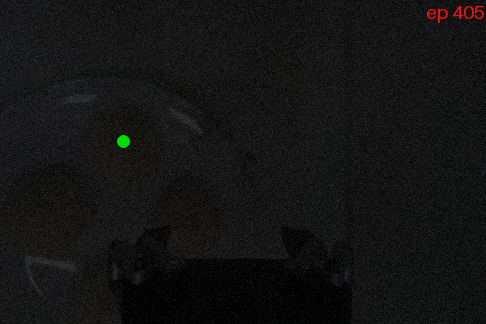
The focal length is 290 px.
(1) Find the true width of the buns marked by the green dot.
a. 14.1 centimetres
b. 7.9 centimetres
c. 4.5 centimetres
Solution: b
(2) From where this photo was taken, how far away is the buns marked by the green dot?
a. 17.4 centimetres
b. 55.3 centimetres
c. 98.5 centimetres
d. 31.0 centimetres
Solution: d
